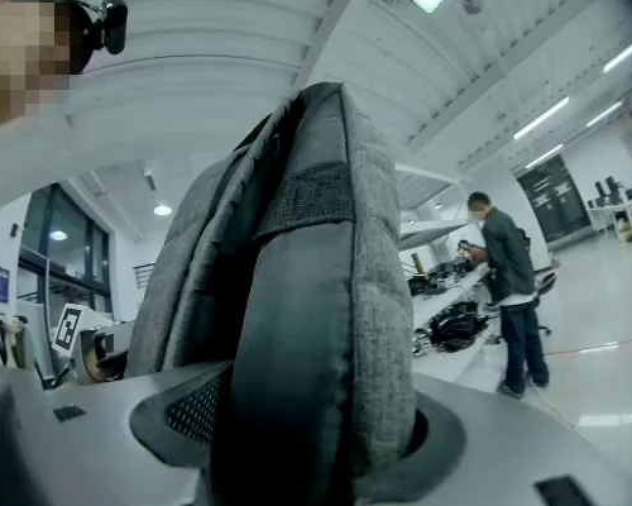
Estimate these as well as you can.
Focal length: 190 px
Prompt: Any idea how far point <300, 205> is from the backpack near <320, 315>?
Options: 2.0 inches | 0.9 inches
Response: 2.0 inches

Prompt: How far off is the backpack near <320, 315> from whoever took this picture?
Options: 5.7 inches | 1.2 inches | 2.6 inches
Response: 2.6 inches

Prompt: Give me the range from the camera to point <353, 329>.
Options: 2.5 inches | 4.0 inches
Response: 2.5 inches

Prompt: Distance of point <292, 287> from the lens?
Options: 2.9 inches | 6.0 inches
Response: 2.9 inches

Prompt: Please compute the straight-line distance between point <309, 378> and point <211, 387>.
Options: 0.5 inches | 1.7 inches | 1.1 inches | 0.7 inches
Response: 1.7 inches

